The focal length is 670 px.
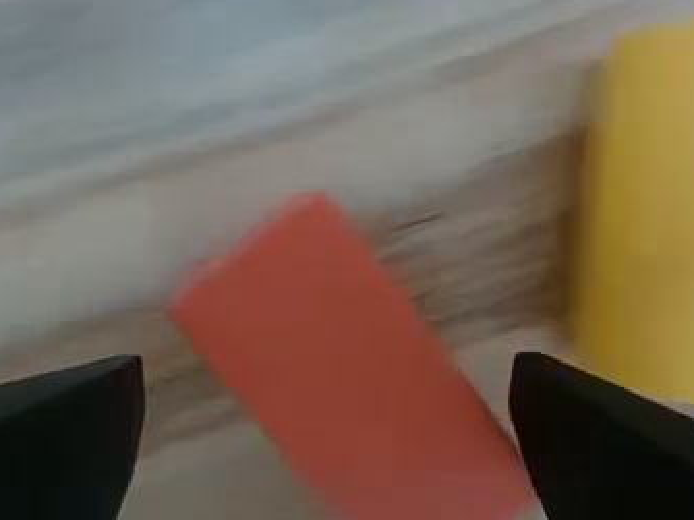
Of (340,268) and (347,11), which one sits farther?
(347,11)

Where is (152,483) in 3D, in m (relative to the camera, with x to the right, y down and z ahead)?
(-0.043, 0.049, 0.141)

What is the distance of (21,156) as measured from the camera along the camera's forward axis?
126 mm

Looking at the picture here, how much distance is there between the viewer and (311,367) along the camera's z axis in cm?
11.1

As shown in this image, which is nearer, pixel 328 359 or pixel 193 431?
pixel 328 359

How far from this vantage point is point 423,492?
4.55 inches

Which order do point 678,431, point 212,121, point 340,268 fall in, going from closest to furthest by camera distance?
point 678,431 < point 340,268 < point 212,121

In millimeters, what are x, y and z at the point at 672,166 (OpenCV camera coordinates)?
(53, -15, 118)

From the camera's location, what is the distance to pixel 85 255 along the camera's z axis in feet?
0.431

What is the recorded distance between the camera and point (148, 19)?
127 millimetres

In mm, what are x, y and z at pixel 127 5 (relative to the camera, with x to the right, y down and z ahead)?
(-43, -49, 126)

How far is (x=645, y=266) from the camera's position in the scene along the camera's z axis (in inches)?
4.69

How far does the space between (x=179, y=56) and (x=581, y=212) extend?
88mm

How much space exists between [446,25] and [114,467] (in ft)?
0.335

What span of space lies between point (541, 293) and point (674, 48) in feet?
0.176

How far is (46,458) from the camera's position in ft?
0.230

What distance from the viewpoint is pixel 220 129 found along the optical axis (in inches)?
5.20

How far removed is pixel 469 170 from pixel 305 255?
0.048m

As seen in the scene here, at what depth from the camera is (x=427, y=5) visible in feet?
0.442

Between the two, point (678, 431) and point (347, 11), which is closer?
point (678, 431)

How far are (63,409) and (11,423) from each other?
11 millimetres

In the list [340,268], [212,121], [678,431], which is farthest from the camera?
[212,121]

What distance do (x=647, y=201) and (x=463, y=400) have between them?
0.045 meters
